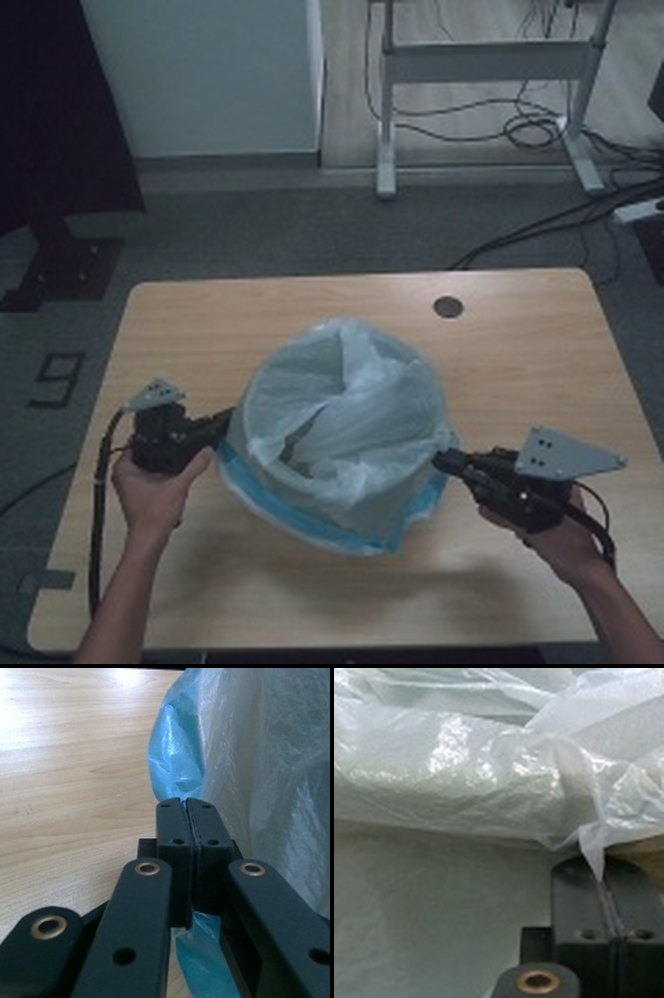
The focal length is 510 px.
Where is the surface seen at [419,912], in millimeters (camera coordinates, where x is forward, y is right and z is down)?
(132, -20, 20)

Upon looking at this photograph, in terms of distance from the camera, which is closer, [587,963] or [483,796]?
[587,963]

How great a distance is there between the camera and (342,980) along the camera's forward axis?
0.14 meters

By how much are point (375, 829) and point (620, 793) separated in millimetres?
56

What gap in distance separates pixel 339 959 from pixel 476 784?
0.07m

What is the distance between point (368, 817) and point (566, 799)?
4.1cm

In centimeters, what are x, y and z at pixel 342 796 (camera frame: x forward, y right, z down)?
(10.6, -3.1, -0.7)

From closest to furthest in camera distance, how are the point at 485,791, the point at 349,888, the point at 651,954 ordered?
the point at 651,954
the point at 485,791
the point at 349,888

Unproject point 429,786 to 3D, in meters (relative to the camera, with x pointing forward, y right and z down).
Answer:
(0.102, -0.013, -0.009)

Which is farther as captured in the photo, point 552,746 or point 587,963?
point 552,746

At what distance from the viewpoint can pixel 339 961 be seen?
0.464 feet

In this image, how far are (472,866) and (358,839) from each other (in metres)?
0.03

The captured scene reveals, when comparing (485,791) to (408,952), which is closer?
(485,791)

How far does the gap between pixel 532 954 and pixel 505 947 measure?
0.05m

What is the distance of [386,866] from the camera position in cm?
12.6

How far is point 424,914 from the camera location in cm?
13.2

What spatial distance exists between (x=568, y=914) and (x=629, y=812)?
26 millimetres

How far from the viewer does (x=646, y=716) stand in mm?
112

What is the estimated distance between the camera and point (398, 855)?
0.408 feet

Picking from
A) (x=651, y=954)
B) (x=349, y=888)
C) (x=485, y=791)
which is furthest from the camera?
(x=349, y=888)

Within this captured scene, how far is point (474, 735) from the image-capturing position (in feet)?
0.37

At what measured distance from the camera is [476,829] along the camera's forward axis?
10.8 cm

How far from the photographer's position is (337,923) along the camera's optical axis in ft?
0.45
